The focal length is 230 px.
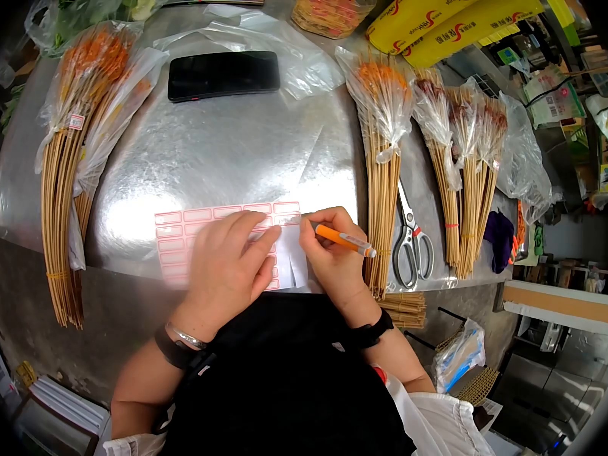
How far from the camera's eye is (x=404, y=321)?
2.669ft

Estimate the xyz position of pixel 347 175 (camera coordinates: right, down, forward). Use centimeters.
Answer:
(6.5, -7.9, 34.2)

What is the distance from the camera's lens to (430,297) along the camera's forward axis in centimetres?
126.4

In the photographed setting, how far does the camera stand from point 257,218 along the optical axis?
0.913ft

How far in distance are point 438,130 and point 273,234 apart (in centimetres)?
34.3

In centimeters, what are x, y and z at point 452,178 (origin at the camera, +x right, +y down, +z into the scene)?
(27.0, -9.1, 35.6)

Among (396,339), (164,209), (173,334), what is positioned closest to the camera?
(173,334)

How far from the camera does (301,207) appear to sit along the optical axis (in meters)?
0.32

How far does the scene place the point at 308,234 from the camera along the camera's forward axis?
0.28m

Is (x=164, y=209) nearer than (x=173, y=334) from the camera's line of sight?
No

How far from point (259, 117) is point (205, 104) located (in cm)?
8.3

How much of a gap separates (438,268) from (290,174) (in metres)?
0.34

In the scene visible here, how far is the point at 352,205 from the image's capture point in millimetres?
351

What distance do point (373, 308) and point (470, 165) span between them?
1.101 ft

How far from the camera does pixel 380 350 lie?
0.904ft

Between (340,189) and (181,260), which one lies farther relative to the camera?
(340,189)

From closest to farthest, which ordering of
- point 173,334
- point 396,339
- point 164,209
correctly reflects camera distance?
1. point 173,334
2. point 164,209
3. point 396,339

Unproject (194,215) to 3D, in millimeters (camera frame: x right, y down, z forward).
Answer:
(-137, -16, 270)

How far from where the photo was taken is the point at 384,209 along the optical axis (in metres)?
0.32

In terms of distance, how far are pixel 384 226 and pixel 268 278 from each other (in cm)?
17.7

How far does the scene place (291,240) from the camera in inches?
12.32

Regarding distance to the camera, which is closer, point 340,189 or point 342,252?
point 342,252

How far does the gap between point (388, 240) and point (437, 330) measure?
4.837ft
